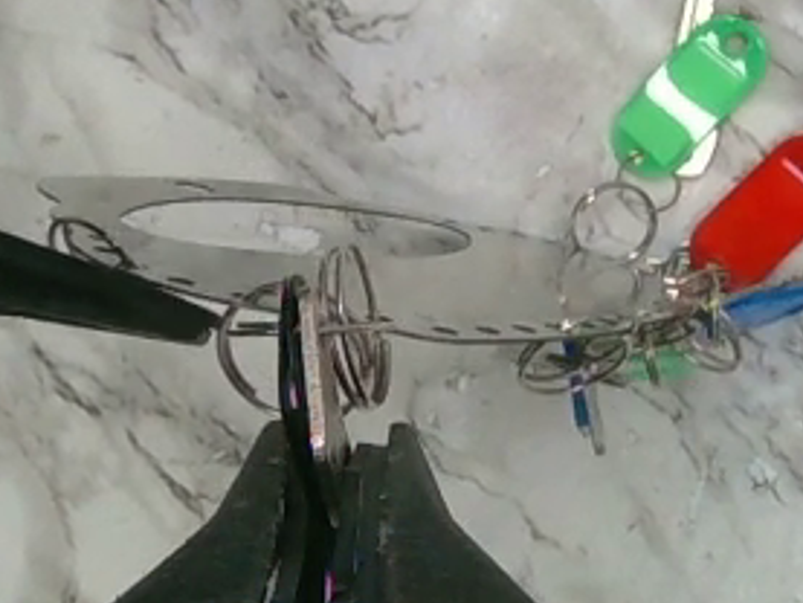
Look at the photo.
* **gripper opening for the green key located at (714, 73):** 2.1 cm
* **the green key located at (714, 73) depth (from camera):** 29.5 cm
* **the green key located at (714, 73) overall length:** 5.0 cm
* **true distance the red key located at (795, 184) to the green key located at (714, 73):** 3.5 cm
